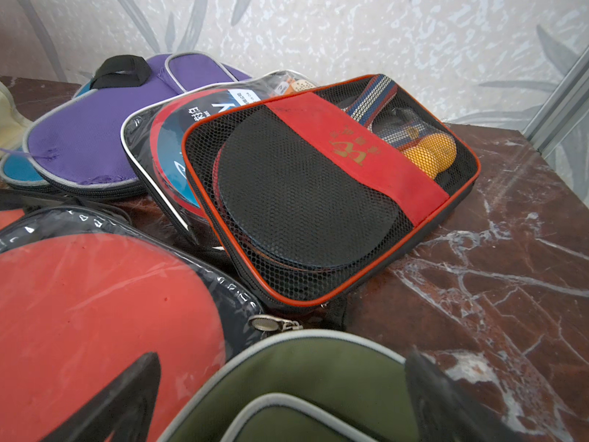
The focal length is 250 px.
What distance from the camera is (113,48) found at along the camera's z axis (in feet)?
1.30

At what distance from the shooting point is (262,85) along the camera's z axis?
0.30 meters

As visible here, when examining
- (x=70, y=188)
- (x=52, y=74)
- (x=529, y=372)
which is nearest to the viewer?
(x=529, y=372)

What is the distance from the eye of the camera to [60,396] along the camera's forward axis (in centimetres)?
10.4

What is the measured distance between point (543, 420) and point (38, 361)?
27.5 centimetres

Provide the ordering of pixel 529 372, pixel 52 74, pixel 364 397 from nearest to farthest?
pixel 364 397 < pixel 529 372 < pixel 52 74

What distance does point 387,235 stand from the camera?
197 mm

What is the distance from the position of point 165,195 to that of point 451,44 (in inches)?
16.20

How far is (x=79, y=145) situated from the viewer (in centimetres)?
21.1

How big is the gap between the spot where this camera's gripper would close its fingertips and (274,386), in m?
0.04

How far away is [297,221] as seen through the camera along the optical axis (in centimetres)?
18.0

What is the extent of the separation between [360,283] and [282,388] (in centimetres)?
8.6

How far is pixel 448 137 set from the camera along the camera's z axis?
0.27m

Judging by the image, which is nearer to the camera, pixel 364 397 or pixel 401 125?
pixel 364 397

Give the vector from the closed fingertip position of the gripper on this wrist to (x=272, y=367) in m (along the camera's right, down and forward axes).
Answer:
(-0.006, 0.018, 0.030)

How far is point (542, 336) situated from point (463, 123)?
1.089ft

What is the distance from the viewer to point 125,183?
214 mm

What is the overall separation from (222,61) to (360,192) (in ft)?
1.10

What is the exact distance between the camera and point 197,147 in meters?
0.19

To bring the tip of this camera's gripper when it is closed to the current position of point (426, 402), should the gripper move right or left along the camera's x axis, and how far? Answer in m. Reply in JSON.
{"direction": "right", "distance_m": 0.048}

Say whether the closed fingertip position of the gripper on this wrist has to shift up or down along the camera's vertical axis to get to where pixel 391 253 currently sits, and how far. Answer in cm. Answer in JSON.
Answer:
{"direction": "up", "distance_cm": 2.8}

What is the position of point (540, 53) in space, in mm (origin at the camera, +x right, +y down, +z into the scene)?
(324, -207, 348)

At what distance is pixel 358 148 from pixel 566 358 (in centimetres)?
20.2

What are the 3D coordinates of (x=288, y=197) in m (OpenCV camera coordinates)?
(-0.006, -0.016, 0.188)

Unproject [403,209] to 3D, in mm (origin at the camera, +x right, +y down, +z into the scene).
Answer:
(87, -9, 205)

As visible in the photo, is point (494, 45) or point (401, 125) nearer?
point (401, 125)
